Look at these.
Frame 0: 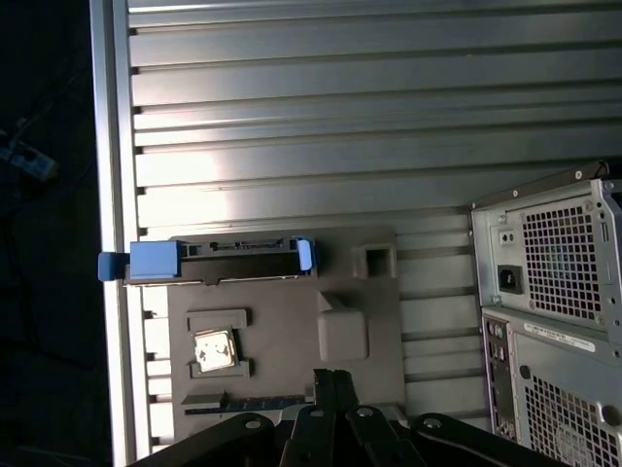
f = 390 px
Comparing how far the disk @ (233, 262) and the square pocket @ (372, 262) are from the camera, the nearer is the disk.
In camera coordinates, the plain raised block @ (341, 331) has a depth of 22 cm.
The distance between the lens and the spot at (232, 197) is 37 cm.
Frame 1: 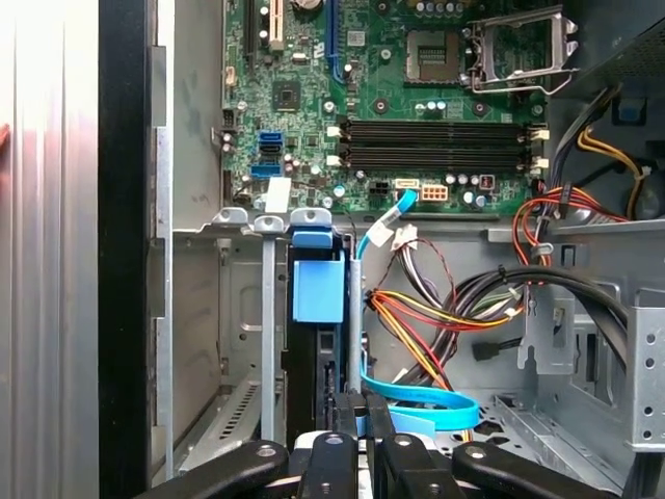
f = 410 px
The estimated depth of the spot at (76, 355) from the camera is 34 cm.
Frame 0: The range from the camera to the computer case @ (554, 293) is 28 cm.
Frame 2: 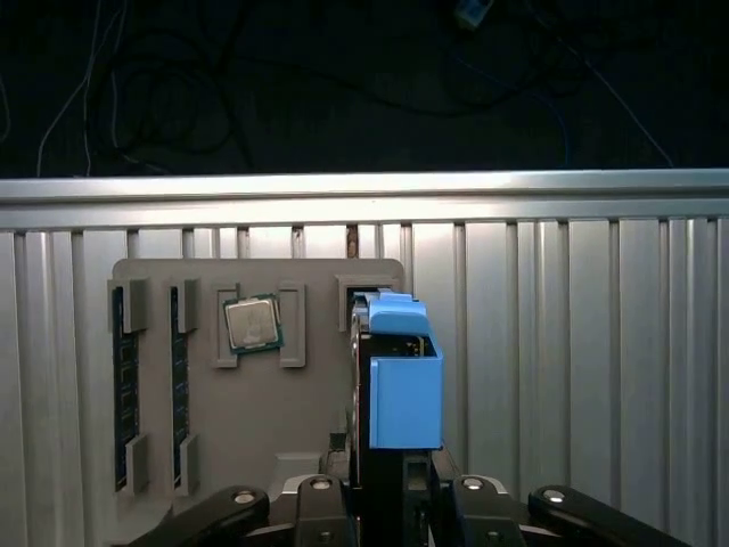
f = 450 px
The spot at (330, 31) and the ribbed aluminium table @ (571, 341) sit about 105 cm from each other.
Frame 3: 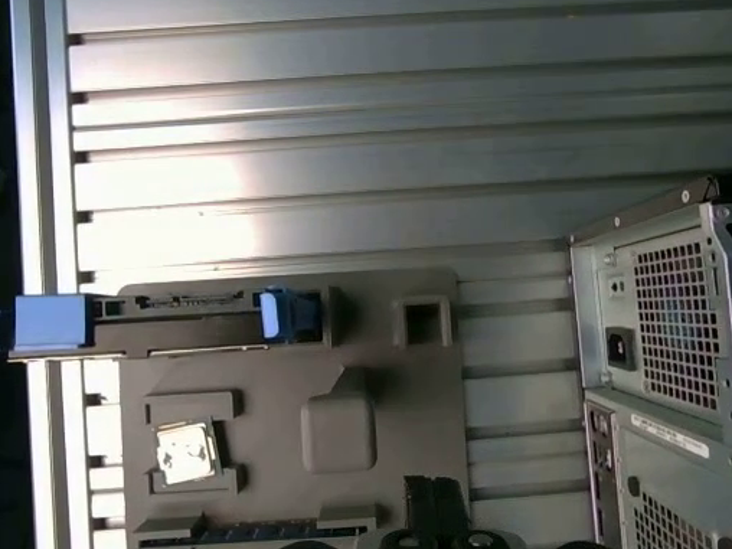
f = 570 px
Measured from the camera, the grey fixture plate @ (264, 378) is 37 cm away.
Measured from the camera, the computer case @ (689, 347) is 25 cm away.
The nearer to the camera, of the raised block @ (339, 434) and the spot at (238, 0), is the raised block @ (339, 434).
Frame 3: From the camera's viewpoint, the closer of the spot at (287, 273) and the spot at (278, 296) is the spot at (278, 296).
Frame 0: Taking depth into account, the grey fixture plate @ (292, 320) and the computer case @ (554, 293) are 22 cm apart.
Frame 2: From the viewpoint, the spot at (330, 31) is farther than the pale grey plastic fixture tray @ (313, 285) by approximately 79 cm.
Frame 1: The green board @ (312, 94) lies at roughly 31 cm from the camera.
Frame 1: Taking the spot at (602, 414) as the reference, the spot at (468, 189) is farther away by 7 cm.
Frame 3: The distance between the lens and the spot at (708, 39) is 38 cm.
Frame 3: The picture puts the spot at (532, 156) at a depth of 38 cm.
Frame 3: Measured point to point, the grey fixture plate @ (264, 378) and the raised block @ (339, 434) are 15 cm apart.
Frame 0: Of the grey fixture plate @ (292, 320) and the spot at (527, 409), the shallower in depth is the spot at (527, 409).
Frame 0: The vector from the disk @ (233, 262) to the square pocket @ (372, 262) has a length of 17 cm.
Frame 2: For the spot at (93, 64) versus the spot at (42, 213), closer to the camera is the spot at (42, 213).
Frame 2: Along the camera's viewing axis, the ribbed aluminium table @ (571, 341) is 34 cm out.
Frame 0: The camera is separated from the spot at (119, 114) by 37 cm.
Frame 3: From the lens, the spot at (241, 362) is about 37 cm away.
